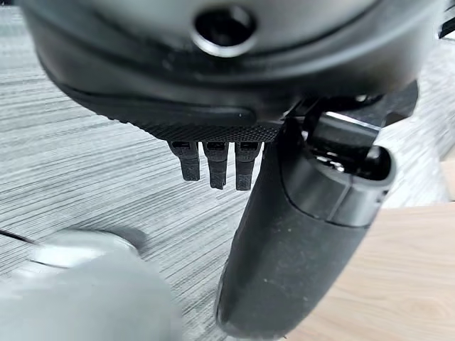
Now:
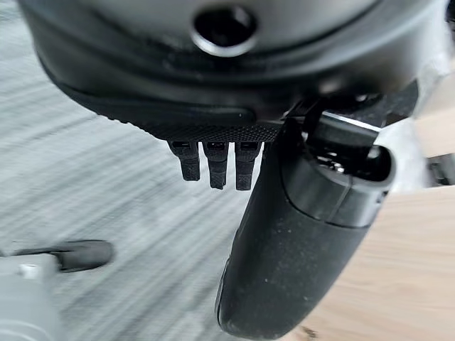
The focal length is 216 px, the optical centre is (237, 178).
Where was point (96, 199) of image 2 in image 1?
[129, 186]
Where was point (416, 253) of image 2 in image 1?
[436, 266]
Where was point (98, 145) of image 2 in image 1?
[139, 140]
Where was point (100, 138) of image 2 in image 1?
[141, 134]
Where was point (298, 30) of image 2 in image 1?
on the gripper
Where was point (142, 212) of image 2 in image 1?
[167, 204]
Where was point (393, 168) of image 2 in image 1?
on the gripper
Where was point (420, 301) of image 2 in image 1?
[439, 320]
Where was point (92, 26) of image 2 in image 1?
on the gripper
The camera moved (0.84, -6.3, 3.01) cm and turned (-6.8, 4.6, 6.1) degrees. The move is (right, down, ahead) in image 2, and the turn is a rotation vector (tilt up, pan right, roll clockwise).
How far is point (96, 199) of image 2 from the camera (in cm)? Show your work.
In image 1: (129, 186)
Lens distortion: small
Without the rotation = (129, 186) rotated by (6.8, -4.6, -6.1) degrees = (107, 173)
Parallax in y = 173 − 199 = -26 px
Pixels from centre = 173 − 178 = -5 px
Depth = (focal length × move down − pixels from centre × move ahead) / parallax = (216 × (-6.3) − (-5) × 3.01) / (-26) = (-1360.8 − (-15.05)) / (-26) = -1345.75 / (-26) = 51.8 cm
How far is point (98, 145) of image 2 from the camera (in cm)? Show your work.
In image 1: (139, 140)
Lens distortion: small
Without the rotation = (139, 140) rotated by (6.8, -4.6, -6.1) degrees = (109, 123)
Parallax in y = 123 − 145 = -22 px
Pixels from centre = 123 − 178 = -55 px
Depth = (focal length × move down − pixels from centre × move ahead) / parallax = (216 × (-6.3) − (-55) × 3.01) / (-22) = (-1360.8 − (-165.55)) / (-22) = -1195.25 / (-22) = 54.3 cm
